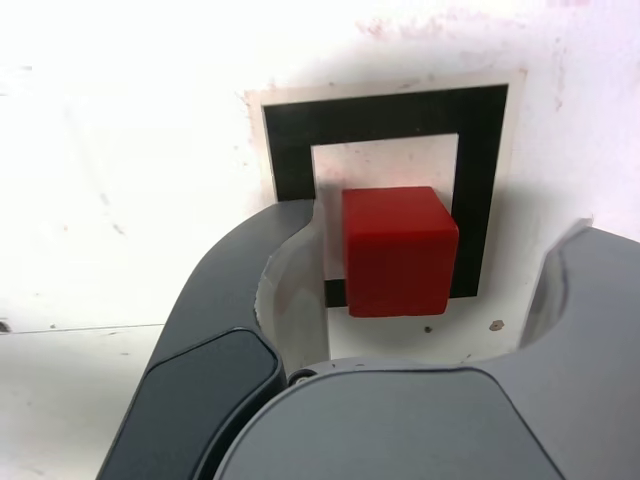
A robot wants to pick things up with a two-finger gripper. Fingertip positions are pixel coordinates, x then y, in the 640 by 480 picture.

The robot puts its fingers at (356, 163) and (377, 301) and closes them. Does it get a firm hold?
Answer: Yes

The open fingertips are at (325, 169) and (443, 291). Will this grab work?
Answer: Yes

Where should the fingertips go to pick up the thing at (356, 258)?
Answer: [[311, 240], [464, 234]]

